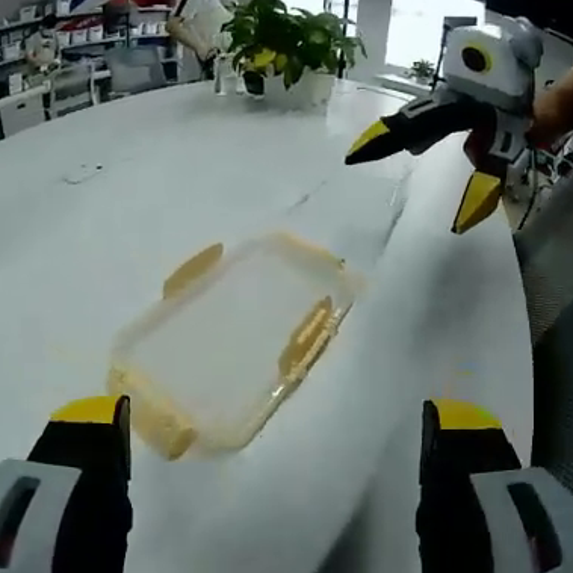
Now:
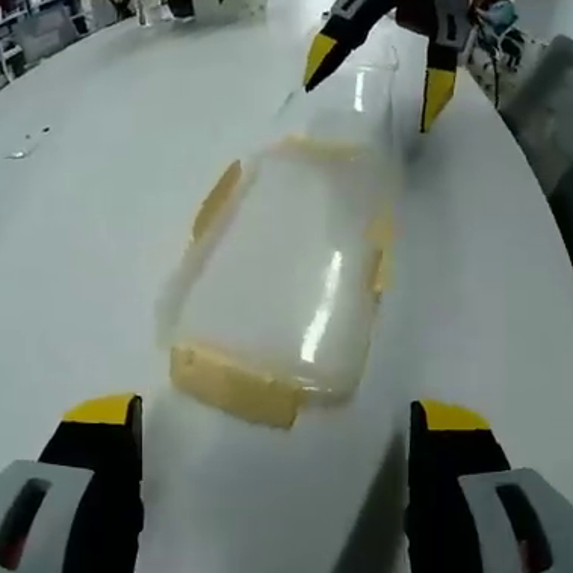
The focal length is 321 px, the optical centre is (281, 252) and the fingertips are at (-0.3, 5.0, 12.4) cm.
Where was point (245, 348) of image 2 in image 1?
[172, 387]
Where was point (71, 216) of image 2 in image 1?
[93, 247]
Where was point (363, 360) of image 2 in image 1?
[262, 425]
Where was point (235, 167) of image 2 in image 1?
[216, 247]
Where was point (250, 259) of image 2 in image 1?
[205, 324]
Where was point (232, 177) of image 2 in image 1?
[212, 255]
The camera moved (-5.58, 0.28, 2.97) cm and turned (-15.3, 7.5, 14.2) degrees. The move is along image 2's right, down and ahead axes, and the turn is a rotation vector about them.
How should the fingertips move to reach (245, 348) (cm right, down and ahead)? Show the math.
Same point in image 1: (172, 387)
Lens distortion: too large to triangulate
Estimated depth ≈ 15.5 cm
Right of the camera ≈ -1.8 cm
Down from the camera ≈ 4.8 cm
From the fingertips = (right, down, depth) - fingertips = (-1.8, 4.8, 15.5) - (-0.3, 5.0, 12.4) = (-1.5, -0.2, 3.1) cm
Between the fingers? no
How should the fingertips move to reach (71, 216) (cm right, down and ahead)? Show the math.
Same point in image 1: (93, 247)
Lens distortion: too large to triangulate
Estimated depth ≈ 21.8 cm
Right of the camera ≈ -16.9 cm
Down from the camera ≈ -2.9 cm
From the fingertips = (right, down, depth) - fingertips = (-16.9, -2.9, 21.8) - (-0.3, 5.0, 12.4) = (-16.6, -7.9, 9.4) cm
Between the fingers? no
